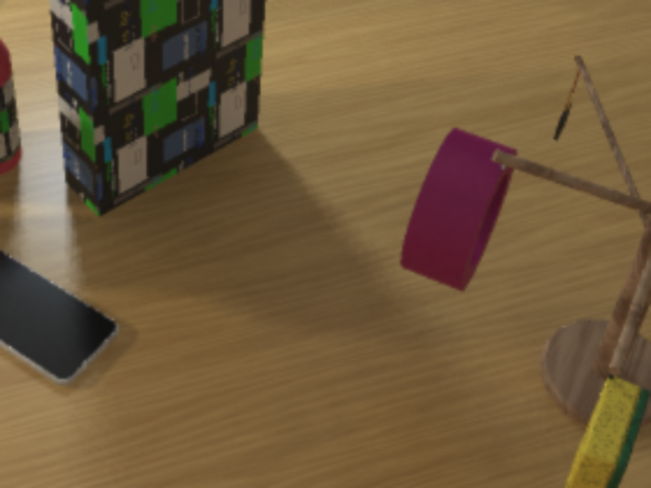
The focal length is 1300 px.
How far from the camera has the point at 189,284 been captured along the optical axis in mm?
1149

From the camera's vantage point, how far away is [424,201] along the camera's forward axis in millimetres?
941

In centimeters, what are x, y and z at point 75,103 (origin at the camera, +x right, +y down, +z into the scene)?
(-21.5, -12.0, 110.4)

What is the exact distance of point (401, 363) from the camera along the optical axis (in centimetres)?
111.6

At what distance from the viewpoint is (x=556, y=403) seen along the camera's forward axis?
43.24 inches

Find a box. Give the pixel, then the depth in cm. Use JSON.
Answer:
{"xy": [159, 29], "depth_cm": 107.6}

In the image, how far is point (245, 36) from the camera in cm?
116.7

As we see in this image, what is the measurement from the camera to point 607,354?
1.08m

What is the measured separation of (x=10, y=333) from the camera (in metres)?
1.09

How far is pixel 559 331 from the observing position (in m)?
1.13

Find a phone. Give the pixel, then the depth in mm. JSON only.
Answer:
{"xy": [26, 314], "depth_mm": 1103}

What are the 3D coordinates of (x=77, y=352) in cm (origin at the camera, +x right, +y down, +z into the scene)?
(-20.6, 9.0, 108.4)
